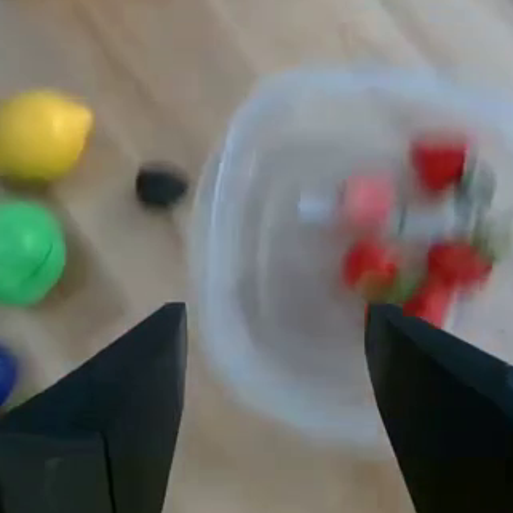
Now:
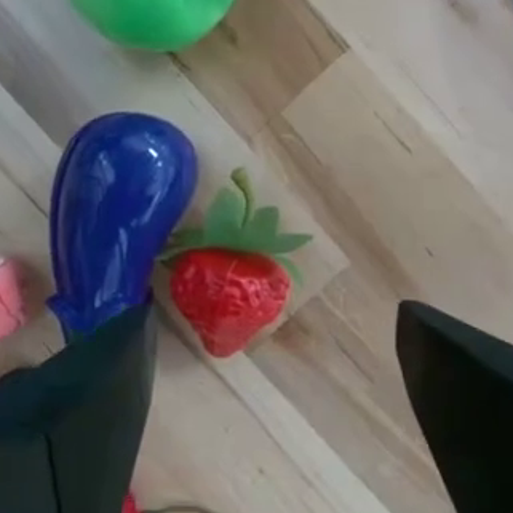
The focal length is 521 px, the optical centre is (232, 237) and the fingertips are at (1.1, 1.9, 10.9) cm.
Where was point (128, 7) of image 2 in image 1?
out of view
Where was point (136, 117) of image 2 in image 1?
out of view
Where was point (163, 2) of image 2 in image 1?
[5, 288]
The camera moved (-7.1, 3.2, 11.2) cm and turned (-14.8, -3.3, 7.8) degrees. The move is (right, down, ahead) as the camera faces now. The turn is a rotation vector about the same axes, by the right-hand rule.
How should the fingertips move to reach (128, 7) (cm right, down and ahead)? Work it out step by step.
Match in image 1: out of view, so can't triangulate
Depth ≈ 12.6 cm
Right of the camera = (x − centre x) × depth ÷ focal length = (128 − 232) × 12.6 ÷ 521 = -2.5 cm
Down from the camera = (y − centre y) × depth ÷ focal length = (7 − 237) × 12.6 ÷ 521 = -5.6 cm
Offset = (right, down, depth) − fingertips = (-2.5, -5.6, 12.6) − (1.1, 1.9, 10.9) = (-3.6, -7.5, 1.7) cm
Between the fingers? no
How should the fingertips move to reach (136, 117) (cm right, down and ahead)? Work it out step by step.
Match in image 1: out of view, so can't triangulate
Depth ≈ 14.0 cm
Right of the camera = (x − centre x) × depth ÷ focal length = (136 − 232) × 14.0 ÷ 521 = -2.6 cm
Down from the camera = (y − centre y) × depth ÷ focal length = (117 − 237) × 14.0 ÷ 521 = -3.2 cm
Offset = (right, down, depth) − fingertips = (-2.6, -3.2, 14.0) − (1.1, 1.9, 10.9) = (-3.7, -5.1, 3.1) cm
Between the fingers? no
